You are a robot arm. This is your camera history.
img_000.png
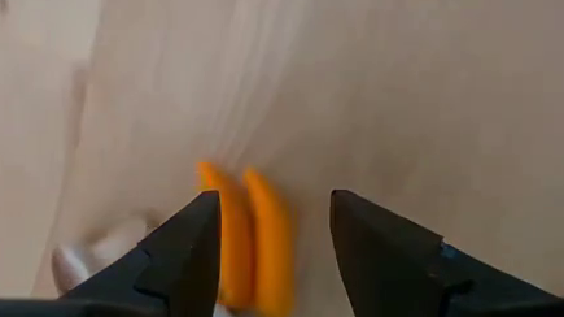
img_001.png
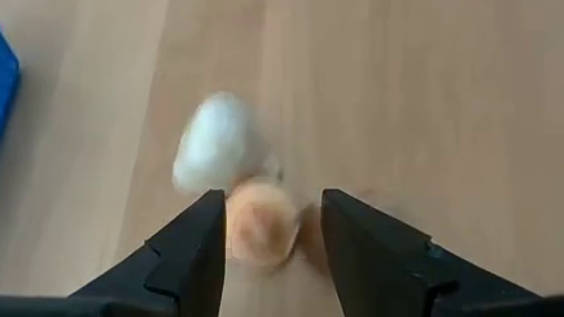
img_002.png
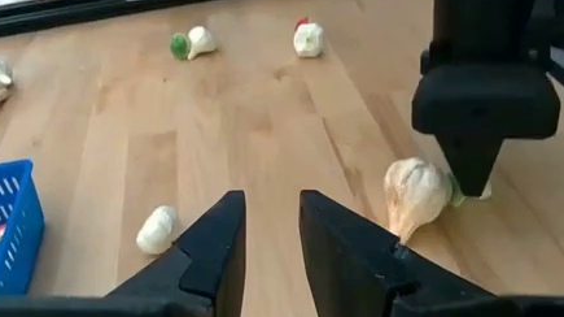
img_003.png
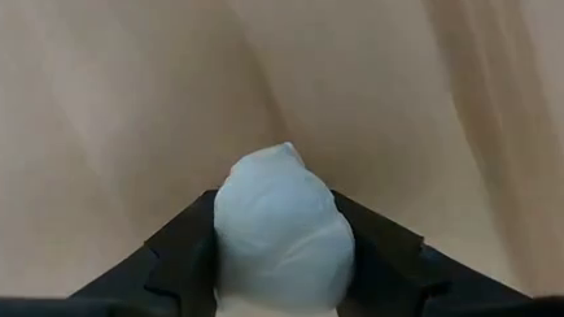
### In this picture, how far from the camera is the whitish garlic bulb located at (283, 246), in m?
~0.080 metres.

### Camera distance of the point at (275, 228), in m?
~0.080 metres.

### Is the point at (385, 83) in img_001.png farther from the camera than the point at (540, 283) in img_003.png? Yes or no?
Yes.

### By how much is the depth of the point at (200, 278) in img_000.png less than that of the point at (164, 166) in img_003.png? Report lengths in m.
0.021 metres.

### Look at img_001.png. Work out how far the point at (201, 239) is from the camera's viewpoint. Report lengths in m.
~0.075 metres.

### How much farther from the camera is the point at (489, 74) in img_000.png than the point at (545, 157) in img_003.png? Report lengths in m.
0.035 metres.

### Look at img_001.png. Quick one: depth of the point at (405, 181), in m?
~0.161 metres.

